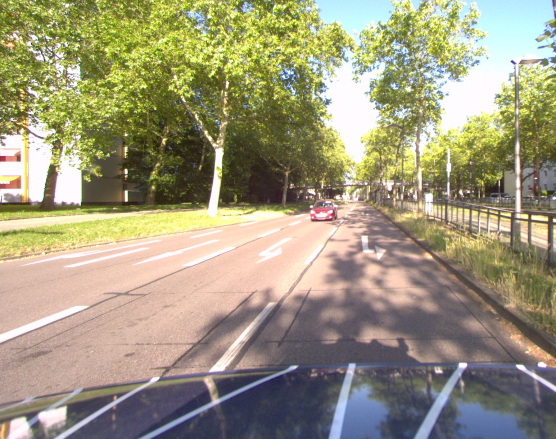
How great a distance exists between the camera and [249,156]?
55430 millimetres

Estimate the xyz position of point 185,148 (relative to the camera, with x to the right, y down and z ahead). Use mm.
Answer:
(-9917, -8246, 40633)

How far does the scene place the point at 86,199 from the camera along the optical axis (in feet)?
133

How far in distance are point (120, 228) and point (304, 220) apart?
11.6 m

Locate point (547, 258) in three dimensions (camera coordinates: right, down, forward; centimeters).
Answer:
(445, 68, 462)

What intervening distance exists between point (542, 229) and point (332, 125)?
3373 centimetres

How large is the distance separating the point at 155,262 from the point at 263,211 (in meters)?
21.4

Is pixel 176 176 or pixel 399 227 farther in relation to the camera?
pixel 176 176

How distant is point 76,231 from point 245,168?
3523 cm

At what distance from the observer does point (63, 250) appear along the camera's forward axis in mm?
12737

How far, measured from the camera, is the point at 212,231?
18753mm

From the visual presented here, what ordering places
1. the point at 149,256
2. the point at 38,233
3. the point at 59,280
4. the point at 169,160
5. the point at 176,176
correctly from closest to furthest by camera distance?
1. the point at 59,280
2. the point at 149,256
3. the point at 38,233
4. the point at 169,160
5. the point at 176,176

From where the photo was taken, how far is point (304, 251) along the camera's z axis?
1070 cm

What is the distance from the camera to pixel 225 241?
14417mm

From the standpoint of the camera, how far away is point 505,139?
108 feet

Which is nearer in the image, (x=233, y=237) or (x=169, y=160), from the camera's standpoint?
(x=233, y=237)

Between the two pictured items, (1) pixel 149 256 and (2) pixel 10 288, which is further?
(1) pixel 149 256

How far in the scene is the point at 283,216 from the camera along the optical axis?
30.6 meters

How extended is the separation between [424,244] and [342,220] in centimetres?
1311

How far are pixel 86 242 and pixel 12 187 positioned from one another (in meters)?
35.5

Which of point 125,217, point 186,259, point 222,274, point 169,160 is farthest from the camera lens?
point 169,160

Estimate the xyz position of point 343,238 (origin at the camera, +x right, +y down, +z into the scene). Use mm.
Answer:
(2744, 780, 13102)

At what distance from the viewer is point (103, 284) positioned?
8.16m
